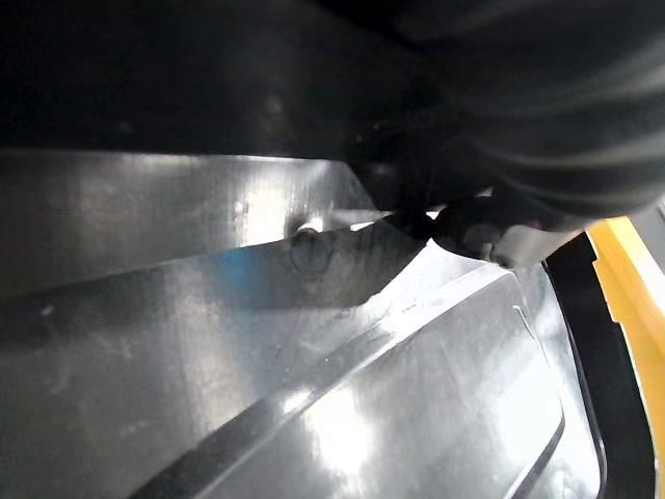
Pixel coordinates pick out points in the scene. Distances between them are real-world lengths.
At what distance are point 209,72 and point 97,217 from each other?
2.4 cm

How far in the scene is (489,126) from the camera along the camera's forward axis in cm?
4.9

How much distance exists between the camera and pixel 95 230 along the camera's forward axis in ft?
0.137

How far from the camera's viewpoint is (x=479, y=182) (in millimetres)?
75

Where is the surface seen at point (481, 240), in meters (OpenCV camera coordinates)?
(0.036, -0.005, 0.081)

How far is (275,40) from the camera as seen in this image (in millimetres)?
39

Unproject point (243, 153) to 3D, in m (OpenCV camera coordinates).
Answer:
(-0.017, -0.018, 0.055)

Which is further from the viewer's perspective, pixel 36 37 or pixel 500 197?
pixel 500 197

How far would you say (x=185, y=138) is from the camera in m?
0.047

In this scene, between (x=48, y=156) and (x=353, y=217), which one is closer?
(x=48, y=156)

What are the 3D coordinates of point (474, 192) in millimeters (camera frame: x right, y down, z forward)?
(33, -17, 79)

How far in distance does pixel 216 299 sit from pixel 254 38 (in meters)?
0.039

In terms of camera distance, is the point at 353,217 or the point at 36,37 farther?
the point at 353,217

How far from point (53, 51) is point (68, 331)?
3.2 cm

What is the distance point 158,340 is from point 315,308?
3.1 cm

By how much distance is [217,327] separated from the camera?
53 mm

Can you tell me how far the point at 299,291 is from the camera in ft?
0.218

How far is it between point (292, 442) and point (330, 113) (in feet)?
0.189

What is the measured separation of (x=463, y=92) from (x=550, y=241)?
0.152 ft

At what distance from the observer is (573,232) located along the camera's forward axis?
69 millimetres

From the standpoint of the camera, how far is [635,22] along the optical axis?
0.038 meters
